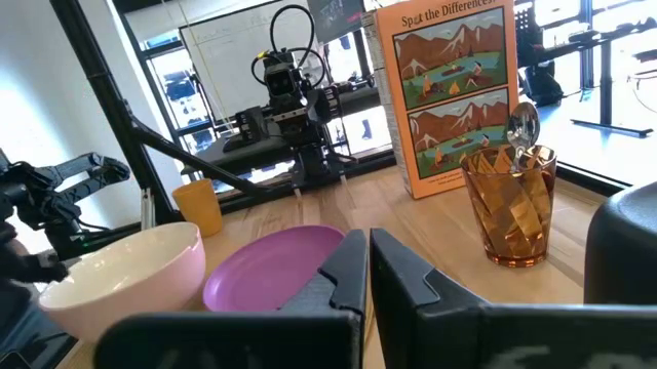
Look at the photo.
d(pixel column 338, row 222, pixel column 612, row 126) (millimetres) = 3231
pixel column 148, row 129 distance from pixel column 185, row 137 (millimetres) = 3203
lens-to-pixel column 185, row 137 distance (millimetres) = 3627
pixel column 338, row 222 depth estimate (millimetres) = 567
pixel column 612, row 126 depth from viewpoint (millimetres) = 2756
camera-to-pixel column 509, row 169 distance (millimetres) = 369
deeper of pixel column 360, row 282 and pixel column 556, row 74 = pixel column 556, row 74
pixel column 148, row 129 depth from viewpoint (millimetres) = 705
